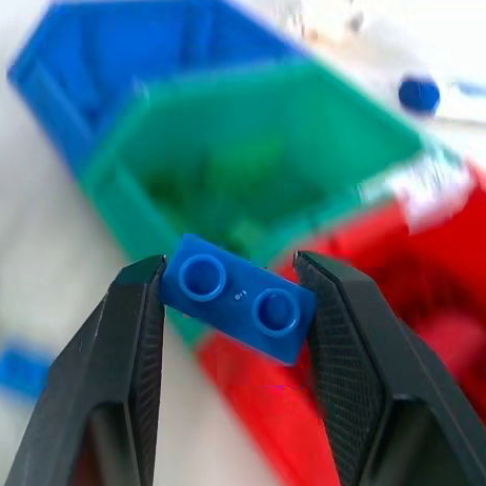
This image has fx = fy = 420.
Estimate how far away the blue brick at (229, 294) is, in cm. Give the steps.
Actual size ≈ 3.3 cm
Endpoints: (167, 263), (308, 333)
Apparent size = √((308 − 167)² + (333 − 263)²) = 157 px
Depth = focal length × actual size ÷ apparent size = 420 × 3.3 ÷ 157 = 8.8 cm
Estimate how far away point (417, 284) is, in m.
0.223
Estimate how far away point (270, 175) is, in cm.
28.7
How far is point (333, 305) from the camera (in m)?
0.074
